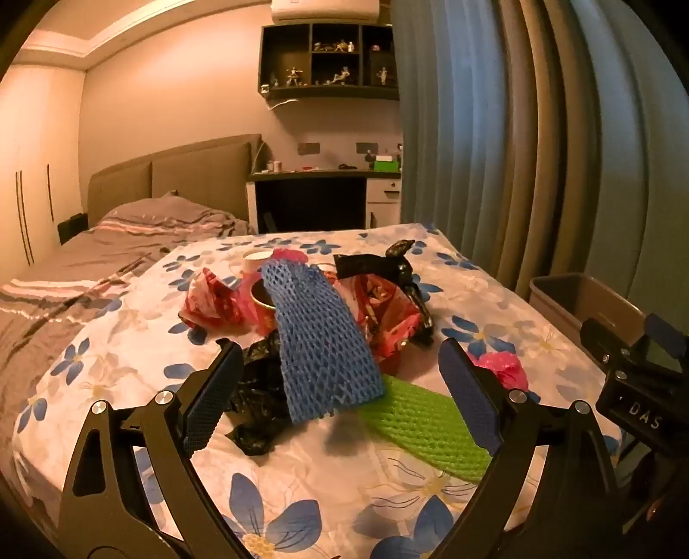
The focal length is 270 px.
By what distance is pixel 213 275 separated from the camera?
324mm

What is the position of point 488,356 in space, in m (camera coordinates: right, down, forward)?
(0.138, 0.077, 0.209)

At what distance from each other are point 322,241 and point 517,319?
50.2cm

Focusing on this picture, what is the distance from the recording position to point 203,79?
1.48 metres

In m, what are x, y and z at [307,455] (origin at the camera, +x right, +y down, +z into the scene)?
(-0.027, 0.144, 0.171)

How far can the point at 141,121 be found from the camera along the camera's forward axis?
59.33 inches

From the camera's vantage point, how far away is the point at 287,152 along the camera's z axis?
6.106ft

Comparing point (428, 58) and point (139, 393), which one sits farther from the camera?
point (428, 58)

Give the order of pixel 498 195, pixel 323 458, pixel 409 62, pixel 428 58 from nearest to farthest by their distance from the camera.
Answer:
pixel 323 458 < pixel 498 195 < pixel 428 58 < pixel 409 62

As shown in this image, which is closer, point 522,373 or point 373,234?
point 522,373

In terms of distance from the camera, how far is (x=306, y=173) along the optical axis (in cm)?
145.0

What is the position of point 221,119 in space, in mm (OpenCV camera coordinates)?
(-945, -1223, 1661)

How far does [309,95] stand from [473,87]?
1.41 meters

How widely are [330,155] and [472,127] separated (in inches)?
55.27

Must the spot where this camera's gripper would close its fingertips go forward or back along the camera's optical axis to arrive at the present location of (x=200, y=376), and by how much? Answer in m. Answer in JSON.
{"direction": "back", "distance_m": 0.052}

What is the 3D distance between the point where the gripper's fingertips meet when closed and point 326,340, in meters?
0.08

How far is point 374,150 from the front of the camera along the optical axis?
1918 mm

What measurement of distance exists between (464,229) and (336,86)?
1.37m

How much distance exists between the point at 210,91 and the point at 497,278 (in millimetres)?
2285

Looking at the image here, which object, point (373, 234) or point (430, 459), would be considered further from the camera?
point (373, 234)

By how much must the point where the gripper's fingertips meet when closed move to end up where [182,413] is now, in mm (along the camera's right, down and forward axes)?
(-49, 9, -68)

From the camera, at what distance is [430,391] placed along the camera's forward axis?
0.20 m

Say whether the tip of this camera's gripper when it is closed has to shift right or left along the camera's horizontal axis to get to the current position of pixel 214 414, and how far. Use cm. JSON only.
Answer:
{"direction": "left", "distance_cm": 4.5}

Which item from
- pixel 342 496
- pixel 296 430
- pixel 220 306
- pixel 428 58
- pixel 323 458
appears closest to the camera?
pixel 342 496

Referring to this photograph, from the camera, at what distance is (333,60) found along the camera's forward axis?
1.43m

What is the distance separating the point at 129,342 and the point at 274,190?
155.6 centimetres

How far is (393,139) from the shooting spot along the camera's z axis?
1888 mm
